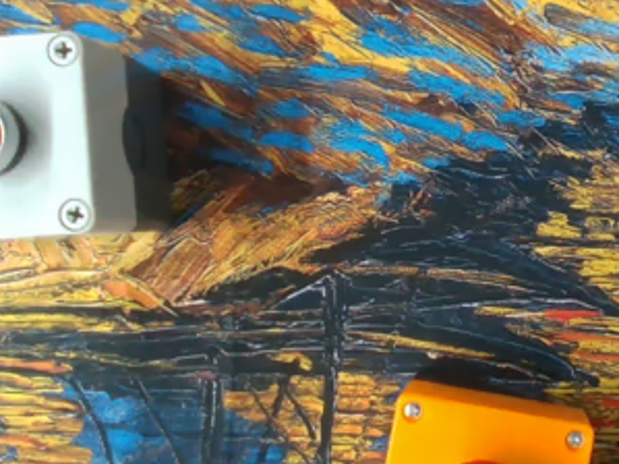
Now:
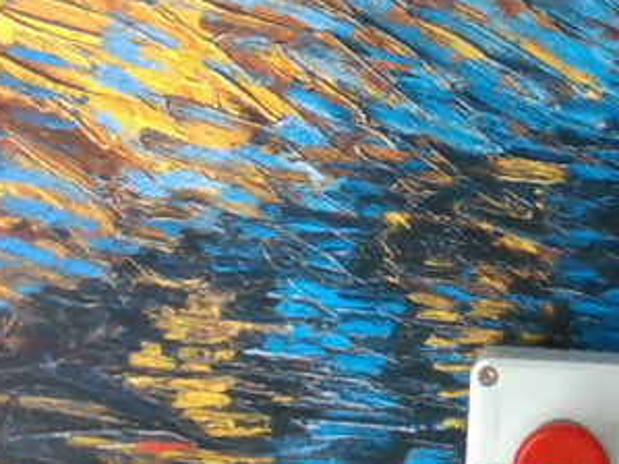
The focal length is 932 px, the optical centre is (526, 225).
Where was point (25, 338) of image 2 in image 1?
[434, 211]
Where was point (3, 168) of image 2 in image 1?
[409, 44]
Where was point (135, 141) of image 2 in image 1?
[540, 17]
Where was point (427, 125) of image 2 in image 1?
out of view
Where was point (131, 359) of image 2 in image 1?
[538, 229]
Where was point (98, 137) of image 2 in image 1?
[504, 13]
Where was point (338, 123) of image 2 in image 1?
out of view
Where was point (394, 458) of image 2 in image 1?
out of view
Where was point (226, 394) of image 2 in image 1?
out of view
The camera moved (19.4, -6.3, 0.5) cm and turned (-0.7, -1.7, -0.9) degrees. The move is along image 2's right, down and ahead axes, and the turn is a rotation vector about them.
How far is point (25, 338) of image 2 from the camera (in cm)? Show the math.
Same point in image 1: (434, 211)
Lens distortion: small
With the camera's turn undone = (434, 211) rotated by (0.7, 1.7, 0.9) degrees = (462, 198)
Parallax in x = 462 - 25 = 437 px
Pixels from centre = 462 - 526 = -64 px
Depth = (focal length * move right - pixels from centre * move ahead) / parallax = (932 * 19.4 - (-64) * 0.5) / 437 = (18080.8 - (-32)) / 437 = 18112.8 / 437 = 41.4 cm
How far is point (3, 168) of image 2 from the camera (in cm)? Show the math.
Same point in image 1: (409, 44)
Lens distortion: small
With the camera's turn undone = (409, 44) rotated by (0.7, 1.7, 0.9) degrees = (440, 31)
Parallax in x = 440 - 3 = 437 px
Pixels from centre = 440 - 526 = -86 px
Depth = (focal length * move right - pixels from centre * move ahead) / parallax = (932 * 19.4 - (-86) * 0.5) / 437 = (18080.8 - (-43)) / 437 = 18123.8 / 437 = 41.5 cm
